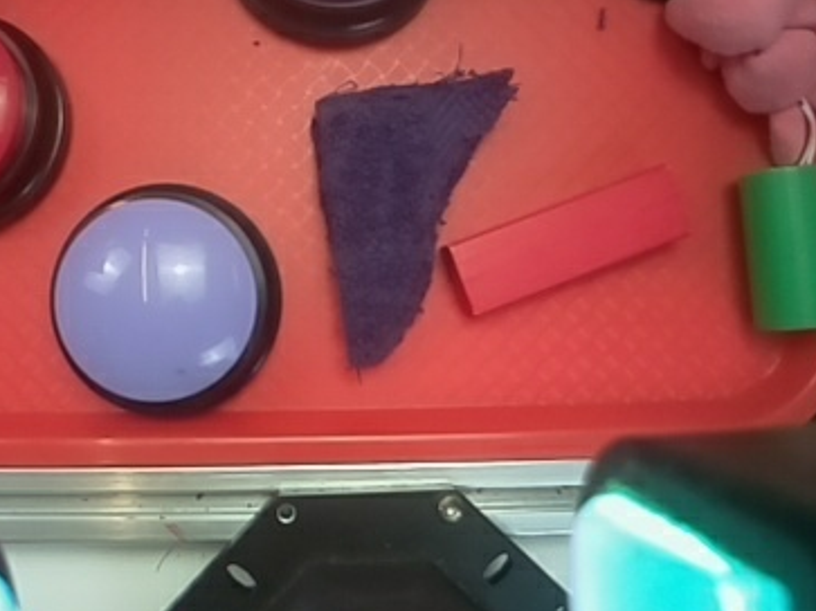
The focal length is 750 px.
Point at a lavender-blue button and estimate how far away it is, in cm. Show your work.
Position in the image: (160, 290)
Opposite edges: (52, 299), (277, 299)
Apparent span = 277 - 52 = 225 px
Real span ≈ 8.0 cm
Depth = focal length * real span / apparent span = 750 * 8.0 / 225 = 26.7 cm
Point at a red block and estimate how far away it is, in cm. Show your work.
Position in the image: (569, 243)
Opposite edges: (458, 282), (681, 199)
Apparent span = sqrt((681 - 458)^2 + (282 - 199)^2) = 238 px
Real span ≈ 9.4 cm
Depth = focal length * real span / apparent span = 750 * 9.4 / 238 = 29.6 cm
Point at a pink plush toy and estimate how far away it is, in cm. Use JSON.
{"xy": [765, 28], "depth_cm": 25.8}
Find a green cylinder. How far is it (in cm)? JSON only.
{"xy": [790, 248], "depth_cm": 27.0}
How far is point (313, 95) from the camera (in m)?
0.294
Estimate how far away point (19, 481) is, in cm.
28.4
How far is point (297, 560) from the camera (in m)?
0.267
